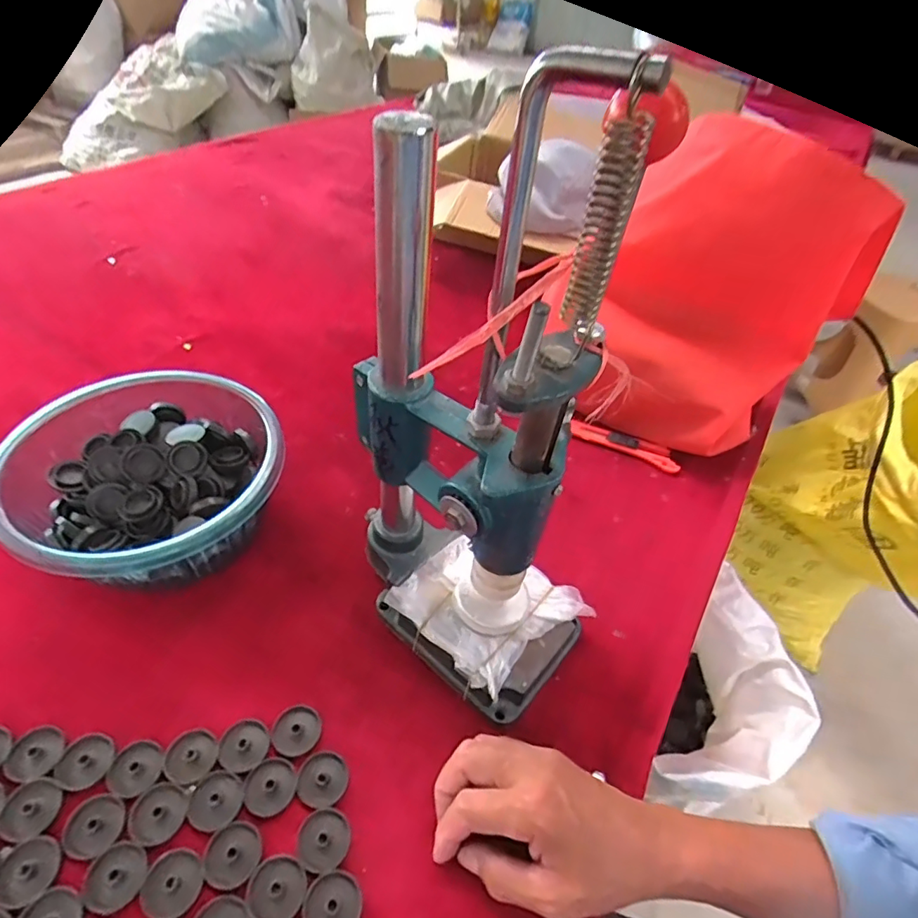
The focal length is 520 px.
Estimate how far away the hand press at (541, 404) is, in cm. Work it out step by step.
Edge pixels: (618, 50), (481, 715)
Real size ≈ 43.1 cm
Size in the image = √((618 − 481)² + (715 − 50)²) = 679 px
Depth = focal length × real size ÷ size in the image = 520 × 43.1 ÷ 679 = 33.0 cm
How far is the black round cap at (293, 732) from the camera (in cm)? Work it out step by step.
Edge pixels: (296, 705), (296, 758)
Real size ≈ 3.8 cm
Size in the image = 758 − 705 = 53 px
Depth = focal length × real size ÷ size in the image = 520 × 3.8 ÷ 53 = 37.3 cm
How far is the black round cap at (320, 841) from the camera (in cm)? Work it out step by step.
Edge pixels: (324, 809), (323, 874)
Real size ≈ 4.2 cm
Size in the image = √((324 − 323)² + (874 − 809)²) = 65 px
Depth = focal length × real size ÷ size in the image = 520 × 4.2 ÷ 65 = 33.6 cm
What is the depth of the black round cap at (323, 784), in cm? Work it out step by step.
Edge pixels: (323, 751), (323, 809)
Real size ≈ 4.0 cm
Size in the image = 809 − 751 = 58 px
Depth = focal length × real size ÷ size in the image = 520 × 4.0 ÷ 58 = 35.9 cm
